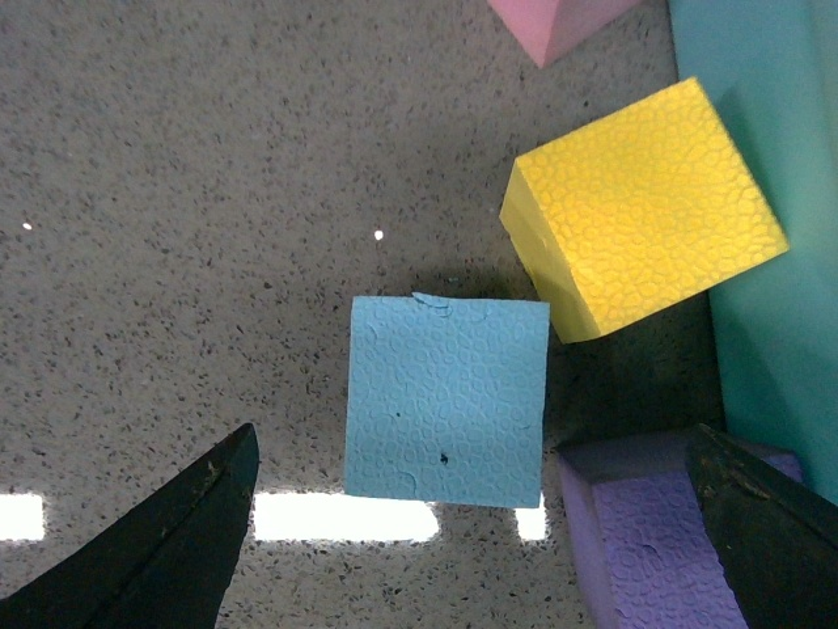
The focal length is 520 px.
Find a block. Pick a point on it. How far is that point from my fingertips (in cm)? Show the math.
Where the fingertips would meet: pixel (460, 438), depth: about 10.0 cm
Block: pixel (638, 210), depth: about 14.8 cm
Forward = object depth - fingertip depth = 14.8 - 10.0 = 4.8 cm
Right of the fingertips: about 5.4 cm
Down from the fingertips: about -5.4 cm
Straight-line distance = sqrt(forward^2 + right^2 + down^2) = sqrt(4.8^2 + 5.4^2 + (-5.4)^2) = 9.0 cm
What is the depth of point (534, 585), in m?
0.200
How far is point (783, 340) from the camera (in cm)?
15.1
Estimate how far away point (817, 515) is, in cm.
7.3
